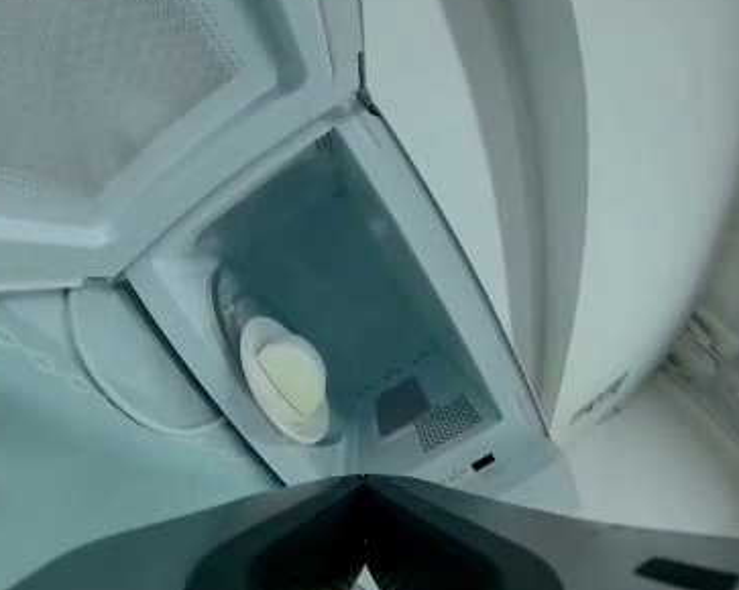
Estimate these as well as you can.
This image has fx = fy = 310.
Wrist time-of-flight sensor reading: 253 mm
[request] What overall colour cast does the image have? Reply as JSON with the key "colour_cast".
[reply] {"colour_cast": "blue-green"}
[request] i need the depth for pixel (514,202)
Tell me briefly.
[reply] In this image, the depth of pixel (514,202) is roughly 786mm.
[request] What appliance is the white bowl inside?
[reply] an open microwave
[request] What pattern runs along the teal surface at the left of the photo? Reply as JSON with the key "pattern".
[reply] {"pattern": "chain-like links"}
[request] how far pixel (473,314) from the point located at (277,405)
Answer in a sentence.
[reply] The estimated distance from the point located at (277,405) to pixel (473,314) is 176mm.
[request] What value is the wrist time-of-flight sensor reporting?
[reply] 253 mm
[request] The point located at (277,405) is less than 500mm from camera, true? Write 1 for yes and 0 for no.
[reply] 1
